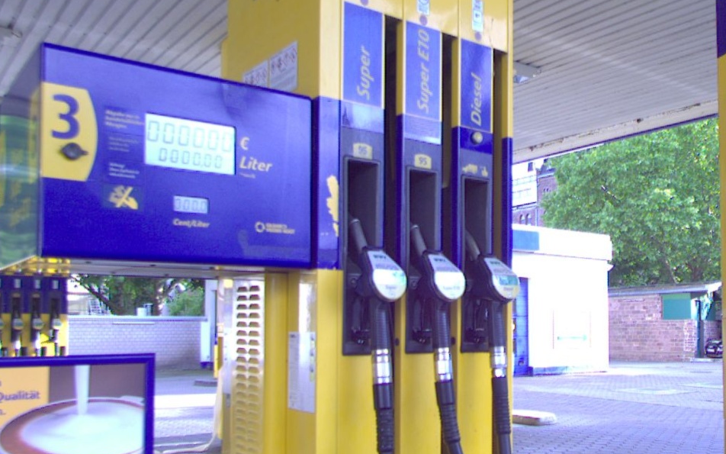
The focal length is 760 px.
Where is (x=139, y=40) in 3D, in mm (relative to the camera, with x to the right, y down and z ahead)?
(-338, -275, 1256)

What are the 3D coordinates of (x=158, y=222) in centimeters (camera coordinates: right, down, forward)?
(-38, 0, 148)

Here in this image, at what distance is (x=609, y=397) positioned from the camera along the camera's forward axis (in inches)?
616

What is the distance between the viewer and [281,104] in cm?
167

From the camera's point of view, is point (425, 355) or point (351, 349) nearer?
point (425, 355)

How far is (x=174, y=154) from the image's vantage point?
5.23 ft

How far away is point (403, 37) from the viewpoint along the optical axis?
61.8 inches

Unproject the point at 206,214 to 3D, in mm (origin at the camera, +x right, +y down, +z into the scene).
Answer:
(-300, -21, 1535)

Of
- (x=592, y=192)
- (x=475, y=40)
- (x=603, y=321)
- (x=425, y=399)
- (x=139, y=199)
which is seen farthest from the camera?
(x=592, y=192)

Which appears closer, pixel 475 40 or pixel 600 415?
pixel 475 40

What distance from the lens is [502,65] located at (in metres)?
1.73

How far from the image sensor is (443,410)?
10.2 m

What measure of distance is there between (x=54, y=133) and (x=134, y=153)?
215mm

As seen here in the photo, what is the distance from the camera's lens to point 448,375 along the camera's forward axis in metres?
10.3

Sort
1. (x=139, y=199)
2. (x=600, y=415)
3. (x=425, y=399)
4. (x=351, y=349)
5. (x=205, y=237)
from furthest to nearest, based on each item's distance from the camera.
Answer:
(x=351, y=349), (x=600, y=415), (x=425, y=399), (x=205, y=237), (x=139, y=199)

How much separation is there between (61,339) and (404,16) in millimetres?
7129

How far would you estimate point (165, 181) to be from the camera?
1.53 metres

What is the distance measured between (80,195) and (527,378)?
69.8 ft

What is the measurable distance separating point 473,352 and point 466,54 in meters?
9.46

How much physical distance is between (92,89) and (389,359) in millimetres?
18829

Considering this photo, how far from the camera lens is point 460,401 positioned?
408 inches

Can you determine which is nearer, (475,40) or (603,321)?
(475,40)

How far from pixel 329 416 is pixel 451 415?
2.52 meters
